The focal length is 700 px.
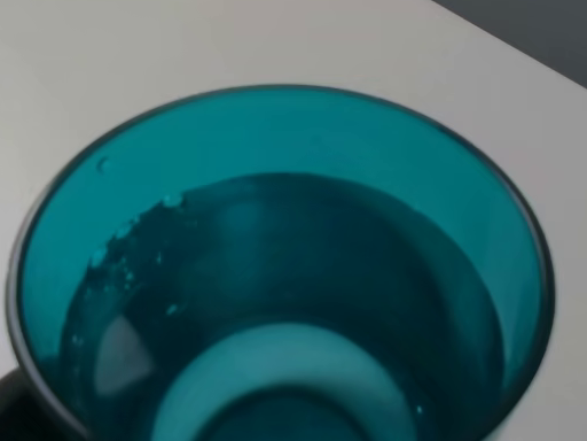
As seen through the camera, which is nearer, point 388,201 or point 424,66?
point 388,201

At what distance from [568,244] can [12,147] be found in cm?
19.3

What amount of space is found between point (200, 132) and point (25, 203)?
0.444ft

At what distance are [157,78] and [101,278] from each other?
17.9 centimetres

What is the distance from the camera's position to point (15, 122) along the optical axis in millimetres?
258

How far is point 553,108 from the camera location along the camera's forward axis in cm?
27.4

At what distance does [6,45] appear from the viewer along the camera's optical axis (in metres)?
0.29

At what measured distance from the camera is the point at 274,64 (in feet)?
0.95

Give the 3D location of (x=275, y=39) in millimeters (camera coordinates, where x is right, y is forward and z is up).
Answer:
(-8, 299, 77)

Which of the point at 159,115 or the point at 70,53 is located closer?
the point at 159,115

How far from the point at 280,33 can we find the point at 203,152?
19.4cm

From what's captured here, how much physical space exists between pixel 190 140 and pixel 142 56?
0.18 metres

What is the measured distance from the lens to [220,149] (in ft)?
0.40

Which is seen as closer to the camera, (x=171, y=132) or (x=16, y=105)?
(x=171, y=132)

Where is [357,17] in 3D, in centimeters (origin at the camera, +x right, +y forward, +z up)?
(2.8, 31.1, 9.1)

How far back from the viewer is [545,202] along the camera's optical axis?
0.24 m

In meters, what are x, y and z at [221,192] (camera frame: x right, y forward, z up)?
(-0.013, 0.127, 0.005)

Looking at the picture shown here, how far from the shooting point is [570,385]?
19.6 cm

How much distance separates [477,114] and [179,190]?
0.591 feet

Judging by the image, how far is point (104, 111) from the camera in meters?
0.26

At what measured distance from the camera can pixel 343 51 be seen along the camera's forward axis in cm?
29.5
